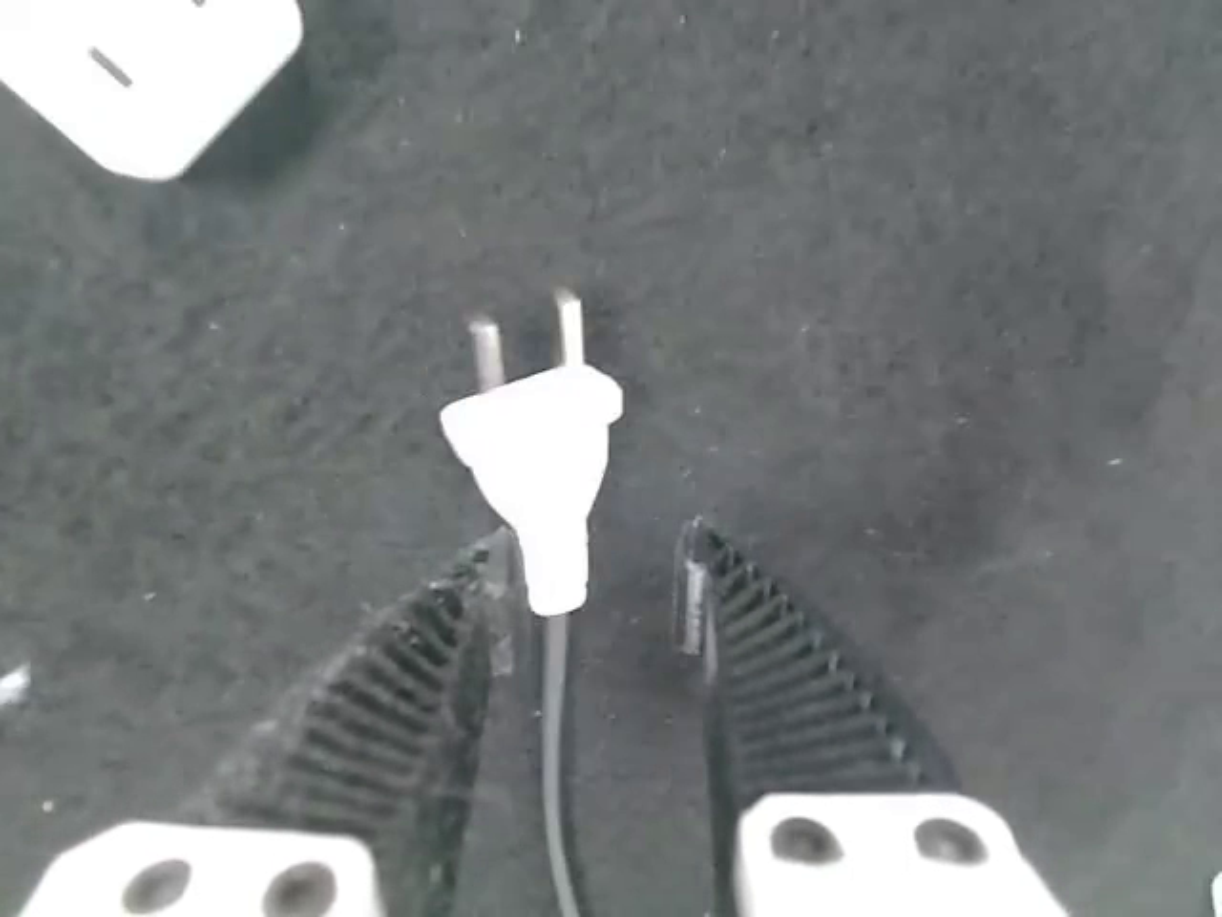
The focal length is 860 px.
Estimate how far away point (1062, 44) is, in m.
0.133
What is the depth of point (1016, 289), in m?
0.143
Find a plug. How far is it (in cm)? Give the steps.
Position in the image: (531, 438)
Edges: (480, 486), (610, 425)
Size in pixels = sqrt((610 - 480)^2 + (486 - 425)^2) = 144 px
Real size ≈ 2.2 cm
Depth = focal length * real size / size in pixels = 860 * 2.2 / 144 = 13.1 cm
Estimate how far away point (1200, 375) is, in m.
0.155
